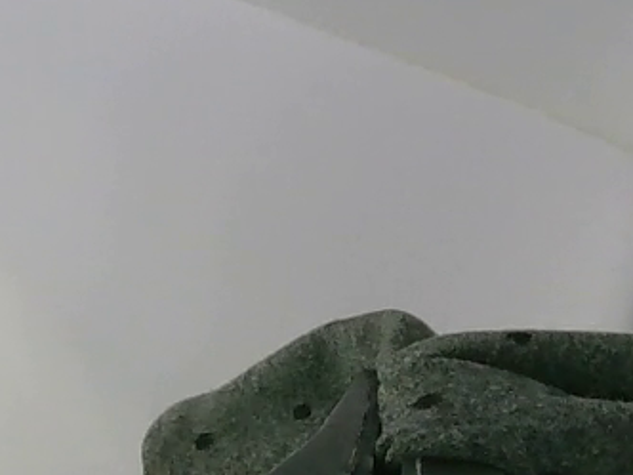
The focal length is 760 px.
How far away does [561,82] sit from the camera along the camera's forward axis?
71.6 cm

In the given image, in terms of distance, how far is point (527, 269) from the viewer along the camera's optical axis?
2.634ft

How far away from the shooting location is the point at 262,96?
0.772 m

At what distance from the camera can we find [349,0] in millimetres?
709

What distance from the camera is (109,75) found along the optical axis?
0.754 metres

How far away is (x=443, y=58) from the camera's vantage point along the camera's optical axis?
0.755 meters

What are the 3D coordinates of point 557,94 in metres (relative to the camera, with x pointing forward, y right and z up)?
(0.744, 0.245, 0.148)

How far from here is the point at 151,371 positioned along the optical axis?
2.465ft

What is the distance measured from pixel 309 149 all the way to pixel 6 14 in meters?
0.302

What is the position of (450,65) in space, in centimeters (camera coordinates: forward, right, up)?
(76.7, 13.8, 17.8)

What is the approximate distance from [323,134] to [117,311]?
26.8cm

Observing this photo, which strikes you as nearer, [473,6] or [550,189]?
[473,6]

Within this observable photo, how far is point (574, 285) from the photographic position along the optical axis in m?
0.808

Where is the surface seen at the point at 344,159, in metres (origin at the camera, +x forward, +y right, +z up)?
(0.781, 0.029, 0.082)

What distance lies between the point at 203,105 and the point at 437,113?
0.789 ft

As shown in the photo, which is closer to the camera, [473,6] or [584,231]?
[473,6]

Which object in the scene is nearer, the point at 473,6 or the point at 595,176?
the point at 473,6

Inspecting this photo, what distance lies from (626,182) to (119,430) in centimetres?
60.4

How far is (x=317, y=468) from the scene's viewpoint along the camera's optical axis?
9.1 cm

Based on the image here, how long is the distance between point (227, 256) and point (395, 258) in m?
0.172

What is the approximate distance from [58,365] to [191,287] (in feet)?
0.470
